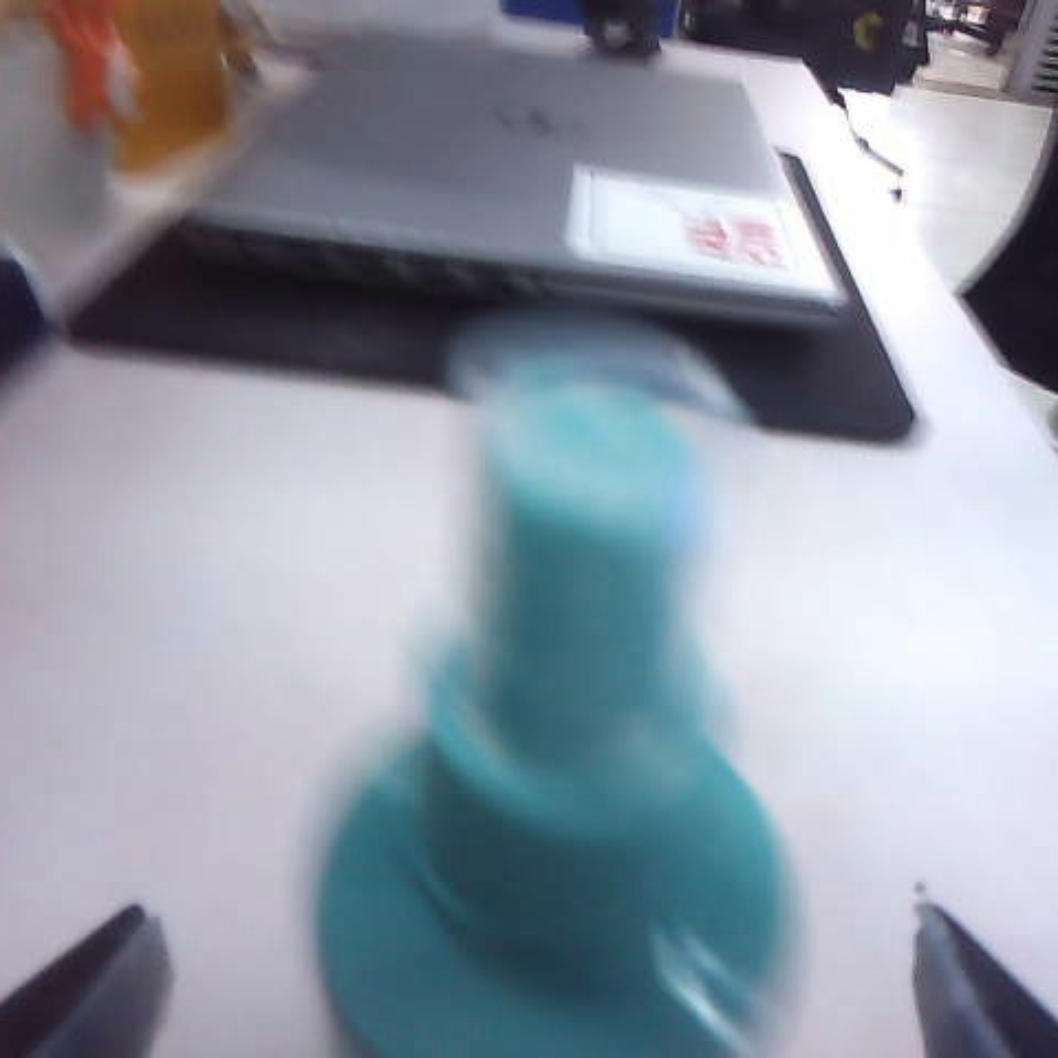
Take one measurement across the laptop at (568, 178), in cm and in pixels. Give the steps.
Physical span ≈ 21.5 cm
Edge pixels: (259, 141), (801, 207)
Span in pixels = √((801 − 259)² + (207 − 141)²) = 546 px
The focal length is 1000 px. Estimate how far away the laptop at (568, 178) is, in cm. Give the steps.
Distance from the camera = focal length × physical span ÷ span in pixels = 1000 × 21.5 ÷ 546 = 39.4 cm
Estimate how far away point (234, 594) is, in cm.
22.1
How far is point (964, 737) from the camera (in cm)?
21.5
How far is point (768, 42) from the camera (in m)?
2.31
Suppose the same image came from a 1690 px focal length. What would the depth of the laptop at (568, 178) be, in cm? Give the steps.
Distance from the camera = focal length × physical span ÷ span in pixels = 1690 × 21.5 ÷ 546 = 66.5 cm
